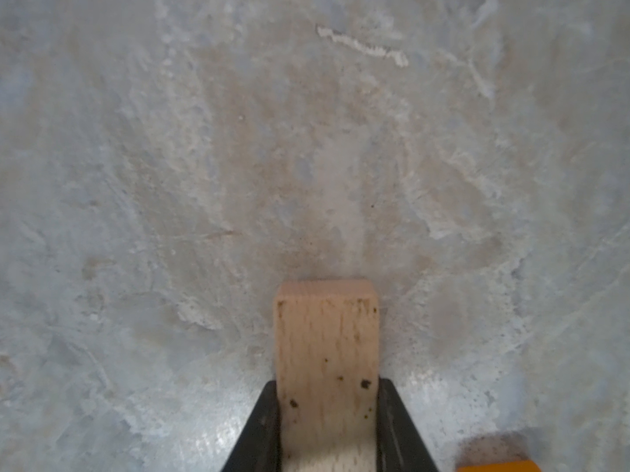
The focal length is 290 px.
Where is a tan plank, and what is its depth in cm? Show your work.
Location: (326, 312)
Edge pixels: (276, 375), (377, 375)
Span in pixels = 377 − 276 = 101 px
Physical span ≈ 2.9 cm
Depth = focal length × physical span / span in pixels = 290 × 2.9 / 101 = 8.3 cm
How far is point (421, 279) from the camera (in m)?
0.097
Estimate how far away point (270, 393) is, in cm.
8.4
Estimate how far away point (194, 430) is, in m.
0.102
